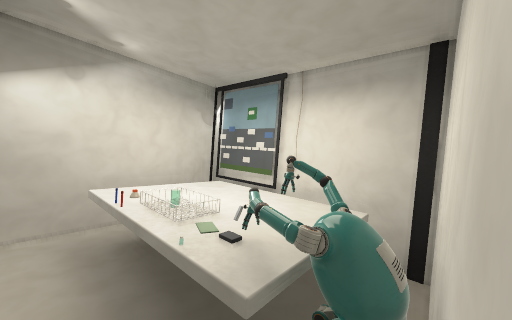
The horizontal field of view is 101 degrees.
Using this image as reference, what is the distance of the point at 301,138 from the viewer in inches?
135.11

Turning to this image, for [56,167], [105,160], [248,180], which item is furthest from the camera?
[248,180]

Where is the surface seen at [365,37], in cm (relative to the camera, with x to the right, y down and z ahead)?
(121.7, -136.1, 236.6)

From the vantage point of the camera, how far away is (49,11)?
7.614 feet

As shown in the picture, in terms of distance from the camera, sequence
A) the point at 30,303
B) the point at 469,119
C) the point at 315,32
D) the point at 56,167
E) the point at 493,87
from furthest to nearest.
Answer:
the point at 56,167
the point at 315,32
the point at 30,303
the point at 469,119
the point at 493,87

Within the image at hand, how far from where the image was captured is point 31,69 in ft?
8.573

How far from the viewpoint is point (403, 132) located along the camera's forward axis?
255.2 cm

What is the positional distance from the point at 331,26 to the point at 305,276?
8.861 feet

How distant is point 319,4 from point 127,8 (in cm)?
190.0

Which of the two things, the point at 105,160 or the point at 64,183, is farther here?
the point at 105,160

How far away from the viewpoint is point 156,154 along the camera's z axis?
151.81 inches

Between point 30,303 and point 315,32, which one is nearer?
point 30,303

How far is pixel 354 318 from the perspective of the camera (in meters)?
0.875

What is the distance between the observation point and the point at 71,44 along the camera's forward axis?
287.1cm

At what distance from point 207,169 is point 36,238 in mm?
2773

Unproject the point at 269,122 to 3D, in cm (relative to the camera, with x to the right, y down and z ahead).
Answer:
(24.0, -66.6, 378.3)

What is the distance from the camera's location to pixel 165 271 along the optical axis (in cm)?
227.1

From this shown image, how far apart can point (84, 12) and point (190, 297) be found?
3.110m

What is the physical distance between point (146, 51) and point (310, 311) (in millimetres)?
3812

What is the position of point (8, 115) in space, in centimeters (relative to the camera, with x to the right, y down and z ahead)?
(-290.9, -52.3, 250.4)

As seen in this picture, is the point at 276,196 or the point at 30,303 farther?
the point at 276,196

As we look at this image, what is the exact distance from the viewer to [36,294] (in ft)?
5.921

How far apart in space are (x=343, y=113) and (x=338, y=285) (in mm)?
2579
